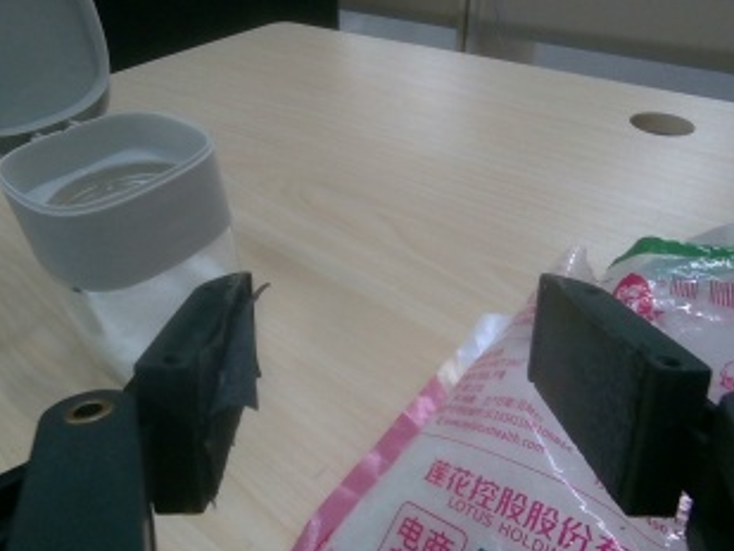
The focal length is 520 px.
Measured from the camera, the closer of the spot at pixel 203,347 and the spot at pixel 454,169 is the spot at pixel 203,347.
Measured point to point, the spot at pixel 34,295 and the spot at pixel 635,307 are 12.2 inches apart.
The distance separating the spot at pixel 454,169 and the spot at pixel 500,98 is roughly 6.0 inches.
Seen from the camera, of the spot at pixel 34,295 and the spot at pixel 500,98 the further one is the spot at pixel 500,98.
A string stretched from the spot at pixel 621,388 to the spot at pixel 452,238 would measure 9.9 inches.
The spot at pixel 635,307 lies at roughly 8.1 inches from the camera.
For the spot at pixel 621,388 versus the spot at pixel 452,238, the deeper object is the spot at pixel 452,238.
